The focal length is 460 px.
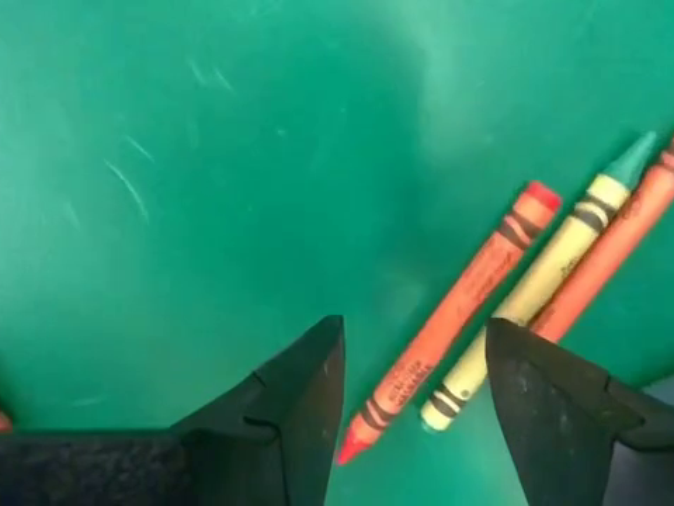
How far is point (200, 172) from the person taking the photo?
10.3 centimetres

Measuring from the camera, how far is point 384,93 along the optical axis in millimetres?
97

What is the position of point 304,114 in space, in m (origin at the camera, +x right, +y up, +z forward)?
(-0.007, 0.030, 0.099)

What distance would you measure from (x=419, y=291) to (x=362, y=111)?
0.151ft

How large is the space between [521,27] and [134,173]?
0.292ft

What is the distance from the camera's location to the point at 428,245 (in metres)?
0.110

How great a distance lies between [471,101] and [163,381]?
0.104 meters

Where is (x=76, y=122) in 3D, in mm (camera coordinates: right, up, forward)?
(-54, 27, 99)

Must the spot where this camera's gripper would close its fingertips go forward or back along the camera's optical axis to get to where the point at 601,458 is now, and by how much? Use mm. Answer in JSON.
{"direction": "back", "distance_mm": 50}

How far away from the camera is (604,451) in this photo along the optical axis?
57mm

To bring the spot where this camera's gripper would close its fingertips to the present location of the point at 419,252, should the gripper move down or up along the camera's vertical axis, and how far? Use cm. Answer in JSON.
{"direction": "up", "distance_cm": 2.0}

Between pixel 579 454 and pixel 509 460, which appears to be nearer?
pixel 579 454

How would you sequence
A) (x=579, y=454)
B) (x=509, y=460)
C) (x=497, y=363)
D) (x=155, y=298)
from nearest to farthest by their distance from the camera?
(x=579, y=454)
(x=497, y=363)
(x=155, y=298)
(x=509, y=460)

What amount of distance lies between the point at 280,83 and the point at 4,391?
10.6 centimetres

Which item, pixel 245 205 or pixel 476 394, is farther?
pixel 476 394

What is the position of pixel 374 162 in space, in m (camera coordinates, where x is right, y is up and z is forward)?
(0.009, 0.020, 0.103)

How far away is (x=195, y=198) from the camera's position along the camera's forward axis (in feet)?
0.346

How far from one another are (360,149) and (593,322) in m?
0.079

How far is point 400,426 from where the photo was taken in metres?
0.130

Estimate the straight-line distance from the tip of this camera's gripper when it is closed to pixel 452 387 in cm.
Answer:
2.1

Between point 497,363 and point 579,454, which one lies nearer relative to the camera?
point 579,454

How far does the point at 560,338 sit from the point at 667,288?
33mm

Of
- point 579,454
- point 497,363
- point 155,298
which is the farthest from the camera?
point 155,298

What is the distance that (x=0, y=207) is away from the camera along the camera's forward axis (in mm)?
106

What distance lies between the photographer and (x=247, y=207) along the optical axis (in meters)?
0.106

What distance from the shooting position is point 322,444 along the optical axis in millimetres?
78

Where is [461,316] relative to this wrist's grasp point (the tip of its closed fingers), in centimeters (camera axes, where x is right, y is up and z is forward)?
(1.1, 0.4, 0.3)
